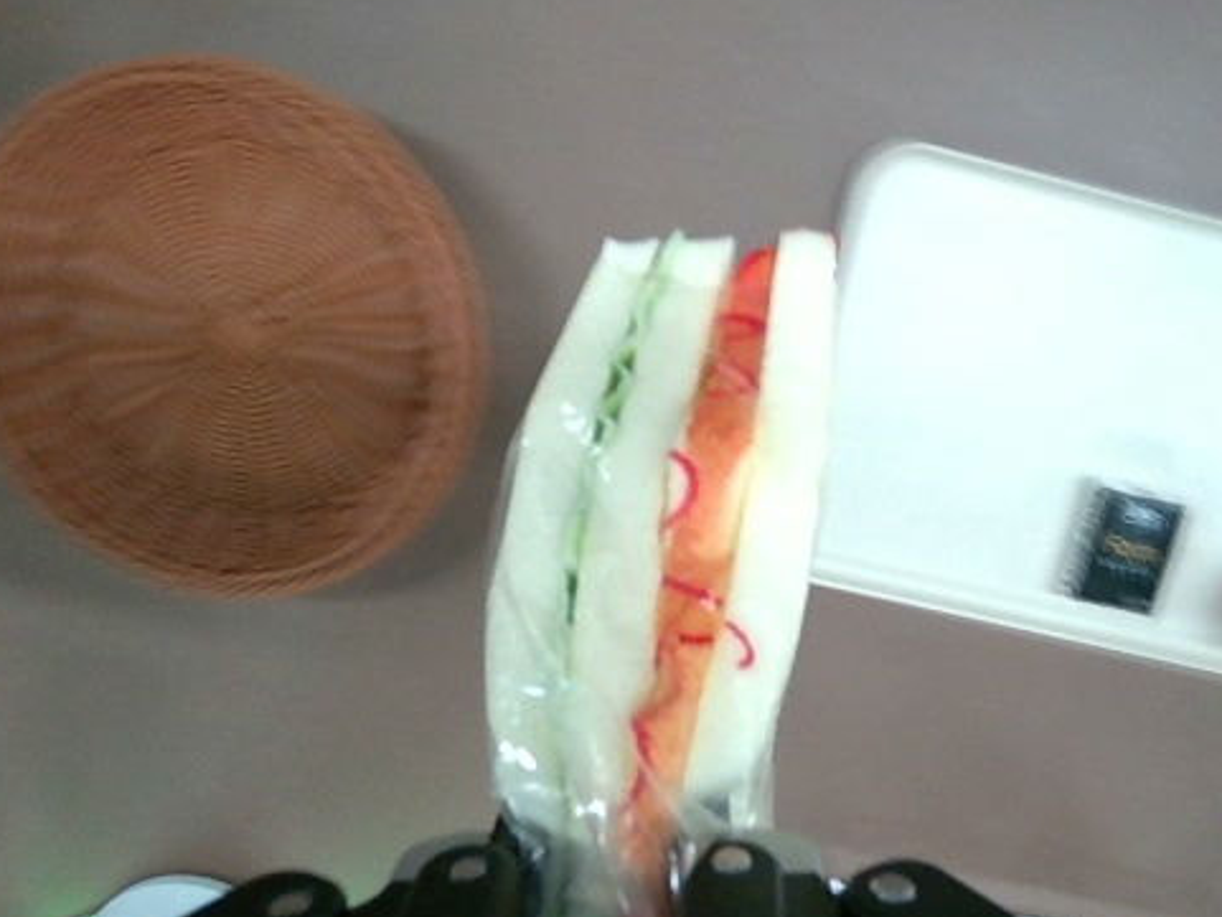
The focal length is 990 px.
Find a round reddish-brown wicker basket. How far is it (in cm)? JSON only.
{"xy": [217, 301], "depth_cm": 57.1}
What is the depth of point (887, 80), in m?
0.557
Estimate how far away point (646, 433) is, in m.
0.157
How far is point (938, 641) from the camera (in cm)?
63.2
